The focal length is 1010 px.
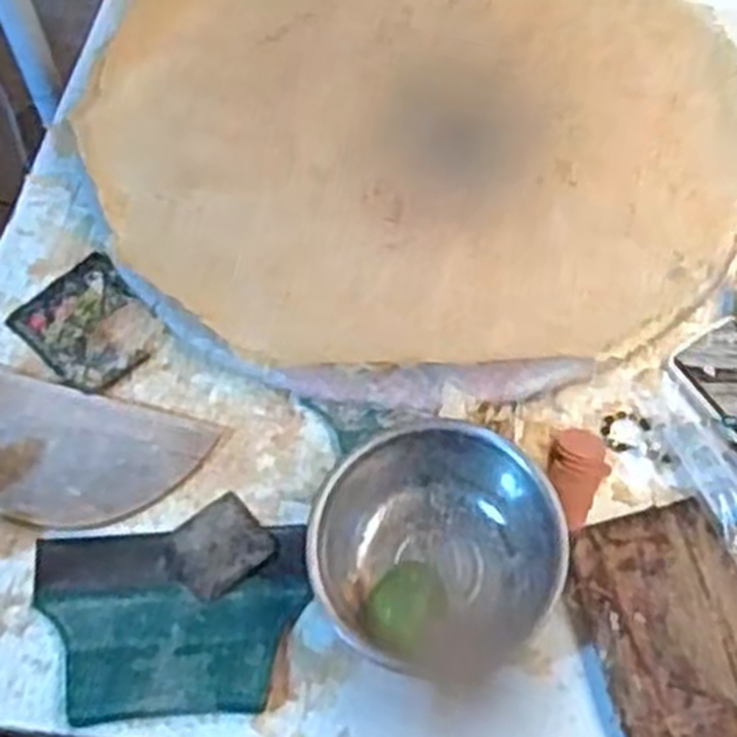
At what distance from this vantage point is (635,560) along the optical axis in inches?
28.27

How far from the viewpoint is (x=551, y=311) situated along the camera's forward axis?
0.811m

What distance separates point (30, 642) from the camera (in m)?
0.715

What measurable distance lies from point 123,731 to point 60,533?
142mm

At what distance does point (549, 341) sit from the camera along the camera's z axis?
79.6 cm

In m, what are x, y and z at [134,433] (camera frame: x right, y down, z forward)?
(-0.173, 0.045, 0.784)

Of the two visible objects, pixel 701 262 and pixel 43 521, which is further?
pixel 701 262

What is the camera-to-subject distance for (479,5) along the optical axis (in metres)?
0.978

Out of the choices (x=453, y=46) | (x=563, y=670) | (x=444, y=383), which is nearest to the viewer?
(x=563, y=670)

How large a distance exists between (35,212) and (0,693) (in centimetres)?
39.5

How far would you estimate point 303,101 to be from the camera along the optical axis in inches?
36.49

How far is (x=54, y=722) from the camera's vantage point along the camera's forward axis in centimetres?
68.8

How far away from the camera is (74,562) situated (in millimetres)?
746

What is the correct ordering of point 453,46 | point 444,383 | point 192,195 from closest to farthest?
point 444,383
point 192,195
point 453,46

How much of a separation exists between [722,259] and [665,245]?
0.049 metres

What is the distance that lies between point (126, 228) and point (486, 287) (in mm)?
300

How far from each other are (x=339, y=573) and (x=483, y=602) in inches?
4.01

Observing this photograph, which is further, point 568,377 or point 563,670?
point 568,377

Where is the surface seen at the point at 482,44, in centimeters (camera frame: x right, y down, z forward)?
(11.2, -31.9, 95.5)

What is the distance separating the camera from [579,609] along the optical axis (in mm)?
710

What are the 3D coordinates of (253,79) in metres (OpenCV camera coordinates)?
(-0.110, -0.275, 0.936)

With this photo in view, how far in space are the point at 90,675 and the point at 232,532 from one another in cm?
12.5
